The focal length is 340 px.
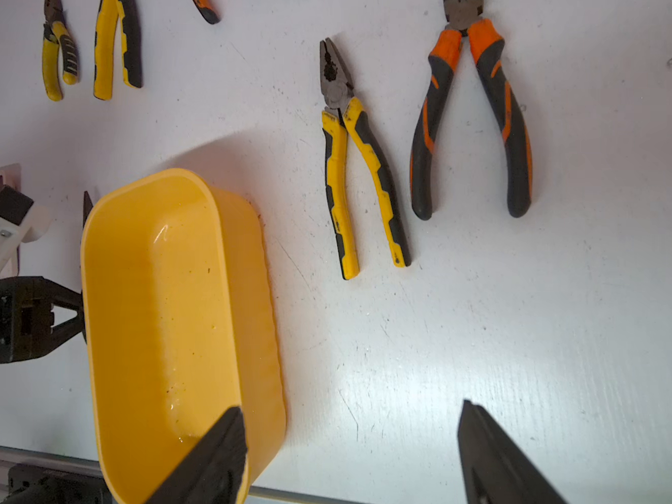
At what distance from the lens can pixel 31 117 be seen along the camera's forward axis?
485 mm

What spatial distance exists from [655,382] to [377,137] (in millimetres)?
227

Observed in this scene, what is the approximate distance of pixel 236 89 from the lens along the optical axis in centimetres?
32.4

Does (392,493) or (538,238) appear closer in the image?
(538,238)

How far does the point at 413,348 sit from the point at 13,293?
337 mm

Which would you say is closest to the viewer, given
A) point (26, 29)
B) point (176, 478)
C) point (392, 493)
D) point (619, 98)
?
point (176, 478)

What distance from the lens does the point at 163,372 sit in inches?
14.33

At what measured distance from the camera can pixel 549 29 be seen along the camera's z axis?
20.6 centimetres

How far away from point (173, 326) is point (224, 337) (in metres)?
0.067

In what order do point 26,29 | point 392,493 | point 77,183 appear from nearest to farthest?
point 392,493, point 77,183, point 26,29

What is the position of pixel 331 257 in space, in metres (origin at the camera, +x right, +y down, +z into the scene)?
(-0.003, 0.003, 0.282)

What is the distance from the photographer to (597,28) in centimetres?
19.4

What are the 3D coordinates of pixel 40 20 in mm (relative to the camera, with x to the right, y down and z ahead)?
(-401, -297, 479)

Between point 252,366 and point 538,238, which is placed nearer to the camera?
point 538,238

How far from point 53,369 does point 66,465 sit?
0.106 meters

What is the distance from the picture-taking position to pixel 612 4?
7.48 inches

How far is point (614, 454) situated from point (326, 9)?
1.176ft

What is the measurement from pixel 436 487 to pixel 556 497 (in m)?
0.217

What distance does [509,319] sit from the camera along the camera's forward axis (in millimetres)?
222

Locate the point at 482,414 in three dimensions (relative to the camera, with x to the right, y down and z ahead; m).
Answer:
(0.037, 0.038, 0.086)

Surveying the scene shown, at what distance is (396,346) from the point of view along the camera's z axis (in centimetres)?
25.7

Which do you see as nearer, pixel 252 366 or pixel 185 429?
pixel 252 366

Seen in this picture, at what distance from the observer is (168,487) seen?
0.071 m
